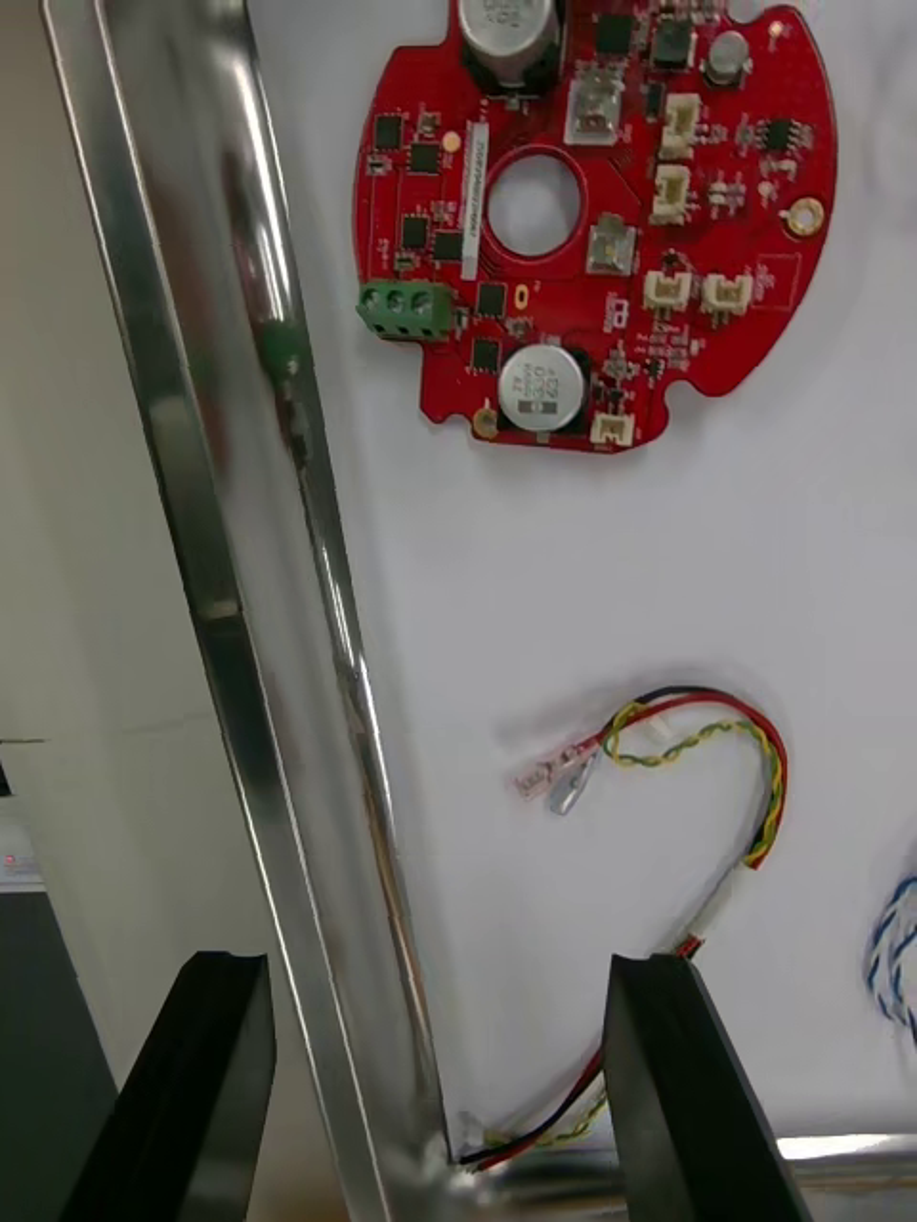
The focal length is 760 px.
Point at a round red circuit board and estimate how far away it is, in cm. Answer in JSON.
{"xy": [593, 209], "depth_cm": 14.2}
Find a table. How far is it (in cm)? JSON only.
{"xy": [75, 573], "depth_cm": 18.0}
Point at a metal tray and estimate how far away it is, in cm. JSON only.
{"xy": [211, 476], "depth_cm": 14.0}
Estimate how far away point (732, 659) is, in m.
0.17
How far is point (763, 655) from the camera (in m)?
0.17
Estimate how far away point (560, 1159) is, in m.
0.21
